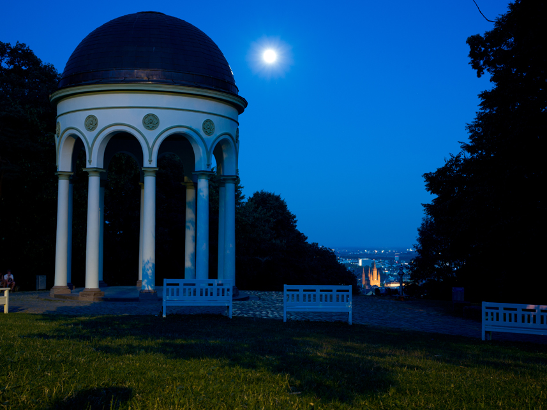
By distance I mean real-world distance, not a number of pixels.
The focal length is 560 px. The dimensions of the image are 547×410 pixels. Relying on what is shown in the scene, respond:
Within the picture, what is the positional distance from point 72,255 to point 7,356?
24.8m

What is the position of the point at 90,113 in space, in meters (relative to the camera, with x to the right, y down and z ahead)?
(-6.14, -3.07, 18.83)

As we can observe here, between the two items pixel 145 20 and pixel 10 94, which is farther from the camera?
pixel 10 94

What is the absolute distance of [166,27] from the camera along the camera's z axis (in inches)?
783

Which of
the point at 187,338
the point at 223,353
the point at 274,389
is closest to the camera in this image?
the point at 274,389

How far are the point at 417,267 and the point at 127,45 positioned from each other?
2736cm

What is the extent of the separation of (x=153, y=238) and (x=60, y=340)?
1024cm

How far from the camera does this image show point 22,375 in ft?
19.8

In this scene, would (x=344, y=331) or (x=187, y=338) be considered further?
(x=344, y=331)

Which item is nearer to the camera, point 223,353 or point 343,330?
point 223,353

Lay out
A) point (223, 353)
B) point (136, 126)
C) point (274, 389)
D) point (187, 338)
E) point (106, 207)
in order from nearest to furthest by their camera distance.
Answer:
point (274, 389) → point (223, 353) → point (187, 338) → point (136, 126) → point (106, 207)

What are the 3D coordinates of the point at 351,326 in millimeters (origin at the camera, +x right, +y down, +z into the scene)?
(1821, 2835, 13259)

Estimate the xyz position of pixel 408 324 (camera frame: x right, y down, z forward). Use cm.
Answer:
(352, 312, 1473)

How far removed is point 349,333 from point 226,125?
10.6m

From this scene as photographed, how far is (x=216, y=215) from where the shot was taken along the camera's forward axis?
37950mm

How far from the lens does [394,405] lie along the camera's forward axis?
547 cm

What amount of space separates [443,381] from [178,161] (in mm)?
34283

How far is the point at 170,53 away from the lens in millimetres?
19101

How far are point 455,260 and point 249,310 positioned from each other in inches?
649

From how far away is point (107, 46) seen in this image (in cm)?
1916

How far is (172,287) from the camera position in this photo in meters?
13.8

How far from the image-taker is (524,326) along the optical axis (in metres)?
11.4

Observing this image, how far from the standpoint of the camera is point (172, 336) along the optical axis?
9918mm
